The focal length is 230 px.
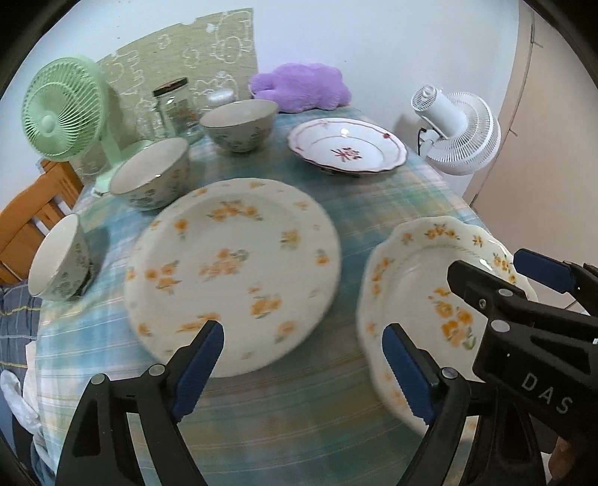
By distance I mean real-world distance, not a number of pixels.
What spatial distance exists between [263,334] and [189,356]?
0.255 feet

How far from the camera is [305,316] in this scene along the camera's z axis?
0.518ft

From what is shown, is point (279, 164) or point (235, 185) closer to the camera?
point (235, 185)

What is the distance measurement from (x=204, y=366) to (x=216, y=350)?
0.57 inches

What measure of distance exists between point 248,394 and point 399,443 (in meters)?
0.129

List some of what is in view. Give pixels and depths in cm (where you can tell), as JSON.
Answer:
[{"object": "scalloped yellow-flowered plate", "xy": [411, 284], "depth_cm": 19.2}, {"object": "red-patterned plate", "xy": [348, 146], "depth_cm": 33.4}, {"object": "plaid-clothed table", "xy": [374, 209], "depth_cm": 26.0}, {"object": "wooden chair", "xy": [34, 213]}, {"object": "glass jar", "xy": [176, 108]}, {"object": "green fan", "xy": [64, 112]}]

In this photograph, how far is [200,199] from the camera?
0.767 feet

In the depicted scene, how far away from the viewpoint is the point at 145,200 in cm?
22.4

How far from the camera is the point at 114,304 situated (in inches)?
7.72

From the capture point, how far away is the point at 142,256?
193mm

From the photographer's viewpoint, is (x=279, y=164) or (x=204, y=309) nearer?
(x=204, y=309)

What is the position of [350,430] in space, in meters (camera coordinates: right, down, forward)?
(0.038, 0.130, 0.138)

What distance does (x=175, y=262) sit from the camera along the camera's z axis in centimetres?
21.3

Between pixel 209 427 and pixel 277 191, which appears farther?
pixel 277 191

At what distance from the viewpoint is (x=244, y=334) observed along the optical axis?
0.159 meters

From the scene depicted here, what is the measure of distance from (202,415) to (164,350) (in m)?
0.062

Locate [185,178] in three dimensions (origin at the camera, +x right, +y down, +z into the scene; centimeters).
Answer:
(-15.2, -10.8, 26.2)

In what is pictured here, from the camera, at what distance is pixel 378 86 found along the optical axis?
0.505 m
